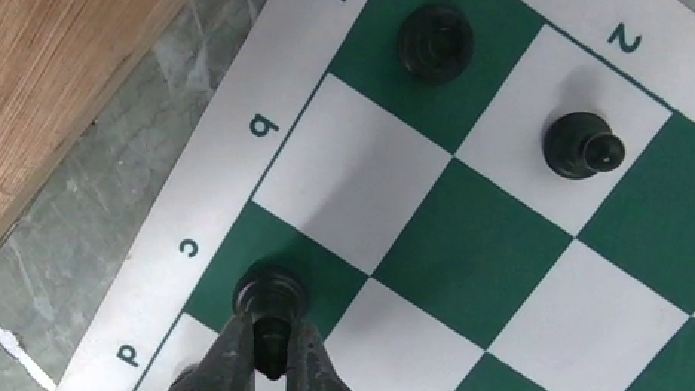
- To move the black pawn at pixel (x=584, y=150) off the picture by the shortest route, should it be slid right or left?
- right
- If you push the black pawn at pixel (x=584, y=150) sideways from its left side, as seen from the camera, does it move toward the gripper or away from the gripper?
- away from the gripper
- If you counted objects on each side of the photo's vertical midline, which side's count, left or right, would leave out the board at pixel (x=663, y=315)?
- left
